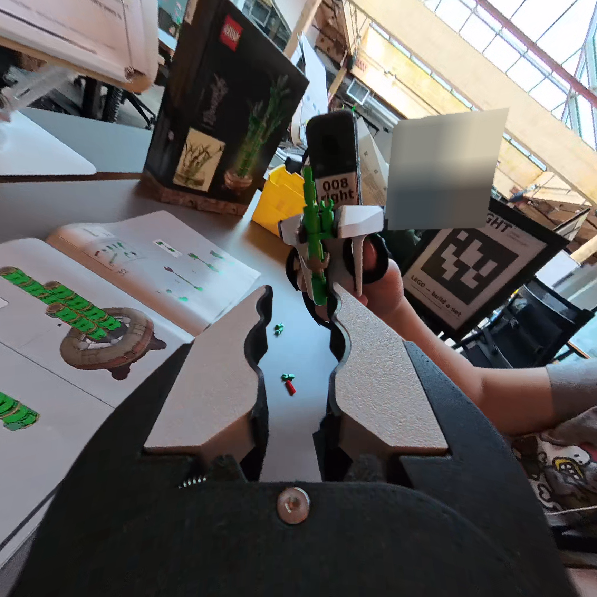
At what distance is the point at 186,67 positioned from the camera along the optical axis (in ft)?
1.22

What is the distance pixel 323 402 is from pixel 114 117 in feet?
8.63

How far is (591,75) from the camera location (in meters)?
4.91

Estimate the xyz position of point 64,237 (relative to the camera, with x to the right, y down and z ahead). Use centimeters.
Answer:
(-22.5, -5.9, 27.5)

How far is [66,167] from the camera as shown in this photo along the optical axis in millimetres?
373

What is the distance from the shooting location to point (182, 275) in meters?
0.34

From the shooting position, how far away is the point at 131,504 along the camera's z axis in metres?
0.05

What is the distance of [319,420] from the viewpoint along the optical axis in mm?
292

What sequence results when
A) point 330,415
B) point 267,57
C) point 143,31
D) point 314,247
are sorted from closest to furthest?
point 330,415, point 314,247, point 143,31, point 267,57

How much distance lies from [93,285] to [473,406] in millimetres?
302

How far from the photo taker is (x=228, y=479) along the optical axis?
0.06m

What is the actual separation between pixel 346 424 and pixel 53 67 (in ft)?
1.59

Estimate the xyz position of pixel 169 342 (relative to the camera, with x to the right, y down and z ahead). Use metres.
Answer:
(-0.118, 0.041, 0.257)

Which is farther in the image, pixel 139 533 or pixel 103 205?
pixel 103 205

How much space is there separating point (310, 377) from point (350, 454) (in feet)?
0.88

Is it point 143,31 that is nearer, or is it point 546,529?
point 546,529

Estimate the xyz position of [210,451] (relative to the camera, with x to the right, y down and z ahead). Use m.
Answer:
(-0.020, 0.035, 0.063)

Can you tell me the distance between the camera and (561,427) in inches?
13.64

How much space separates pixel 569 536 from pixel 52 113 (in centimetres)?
90.1

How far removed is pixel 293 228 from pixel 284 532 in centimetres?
13.2

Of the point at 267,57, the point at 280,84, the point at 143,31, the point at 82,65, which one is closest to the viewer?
the point at 82,65

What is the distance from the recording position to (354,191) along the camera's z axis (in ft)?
0.89

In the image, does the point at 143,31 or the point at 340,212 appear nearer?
the point at 340,212
